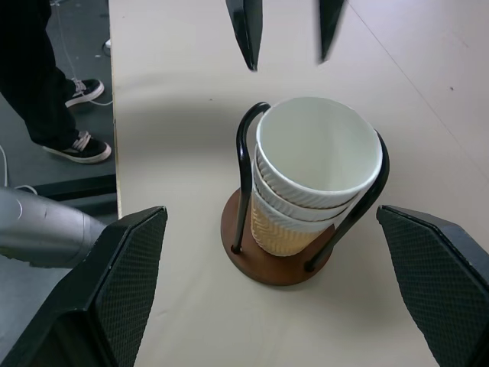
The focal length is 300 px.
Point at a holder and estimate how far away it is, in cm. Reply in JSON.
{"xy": [269, 269], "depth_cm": 25.5}
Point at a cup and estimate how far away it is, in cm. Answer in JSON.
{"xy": [319, 152], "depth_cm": 21.0}
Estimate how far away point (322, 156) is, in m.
0.210
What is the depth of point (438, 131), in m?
0.375
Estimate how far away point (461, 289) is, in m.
0.065
